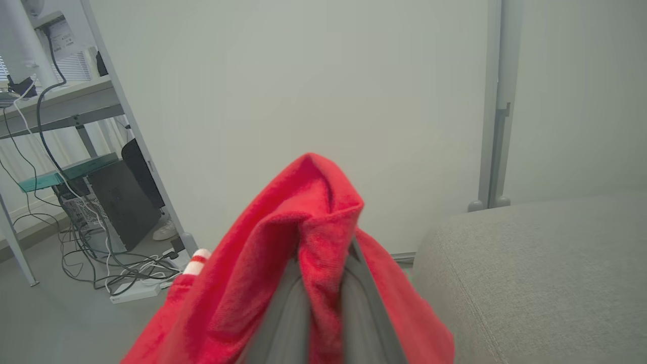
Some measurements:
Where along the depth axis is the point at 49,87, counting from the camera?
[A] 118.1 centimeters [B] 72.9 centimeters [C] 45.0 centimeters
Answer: B
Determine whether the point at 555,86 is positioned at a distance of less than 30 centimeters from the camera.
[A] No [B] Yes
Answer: A
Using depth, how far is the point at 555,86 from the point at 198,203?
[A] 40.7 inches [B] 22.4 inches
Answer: A
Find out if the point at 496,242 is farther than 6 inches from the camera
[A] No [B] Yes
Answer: B
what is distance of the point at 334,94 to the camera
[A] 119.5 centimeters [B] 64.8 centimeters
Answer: B
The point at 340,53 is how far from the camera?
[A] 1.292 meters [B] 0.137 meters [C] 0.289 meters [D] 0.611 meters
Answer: D
